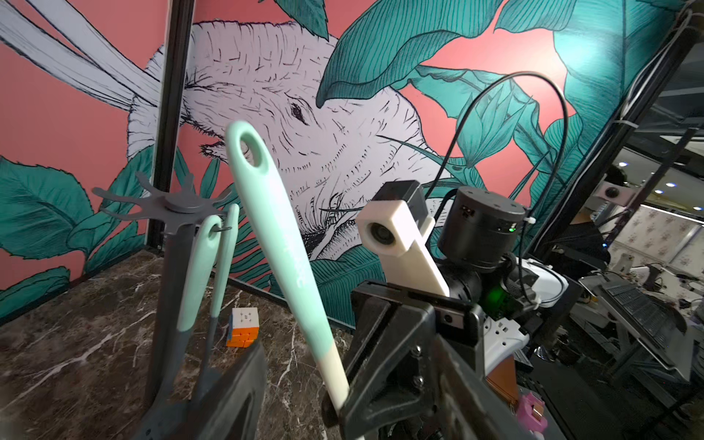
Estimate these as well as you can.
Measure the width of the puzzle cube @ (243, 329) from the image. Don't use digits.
Six centimetres

